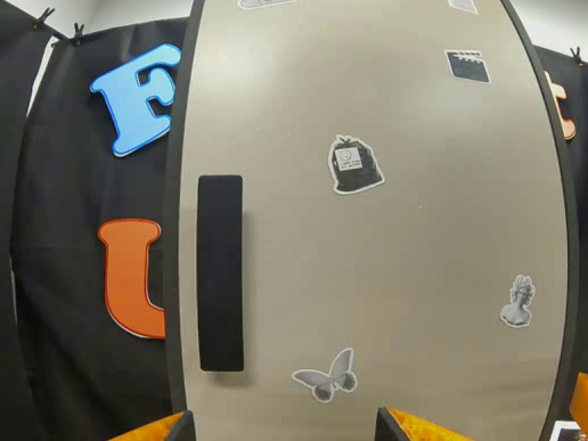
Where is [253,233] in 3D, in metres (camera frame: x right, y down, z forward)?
(-0.029, 0.010, 0.255)

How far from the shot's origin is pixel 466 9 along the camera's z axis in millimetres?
294

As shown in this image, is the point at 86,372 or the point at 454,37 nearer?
the point at 454,37

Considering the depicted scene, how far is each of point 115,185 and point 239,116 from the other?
62.2 centimetres

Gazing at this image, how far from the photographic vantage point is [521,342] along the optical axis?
243 millimetres

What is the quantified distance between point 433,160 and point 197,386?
26.9cm

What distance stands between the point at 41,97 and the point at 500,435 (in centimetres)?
118.6

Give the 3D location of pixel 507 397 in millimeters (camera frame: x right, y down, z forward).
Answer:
(186, 168, 236)

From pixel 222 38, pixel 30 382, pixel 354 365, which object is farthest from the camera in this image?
pixel 30 382

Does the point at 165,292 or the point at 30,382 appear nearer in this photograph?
the point at 165,292

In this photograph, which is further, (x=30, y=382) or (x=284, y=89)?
(x=30, y=382)

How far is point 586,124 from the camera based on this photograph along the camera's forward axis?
84.6 cm

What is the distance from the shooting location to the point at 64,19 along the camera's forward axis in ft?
2.556

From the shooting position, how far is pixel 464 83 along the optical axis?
0.906 feet

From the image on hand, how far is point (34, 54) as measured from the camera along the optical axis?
0.698m

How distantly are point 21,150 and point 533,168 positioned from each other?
3.313 ft

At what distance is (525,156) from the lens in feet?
0.874

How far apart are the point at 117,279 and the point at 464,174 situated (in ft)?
2.331

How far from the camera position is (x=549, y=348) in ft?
0.794

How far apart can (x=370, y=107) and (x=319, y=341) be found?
0.206 metres

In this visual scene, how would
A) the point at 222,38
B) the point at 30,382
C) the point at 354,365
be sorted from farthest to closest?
the point at 30,382, the point at 222,38, the point at 354,365

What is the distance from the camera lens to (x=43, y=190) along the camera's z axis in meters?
0.724

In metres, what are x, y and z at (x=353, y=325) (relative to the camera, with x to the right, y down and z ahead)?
(0.043, 0.085, 0.245)
